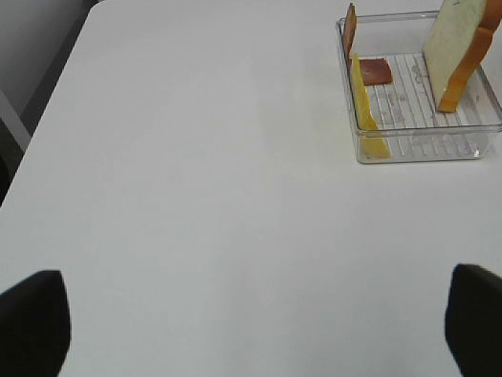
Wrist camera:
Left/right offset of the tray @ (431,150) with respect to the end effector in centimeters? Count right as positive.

17.1

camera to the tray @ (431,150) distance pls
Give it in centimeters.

45.3

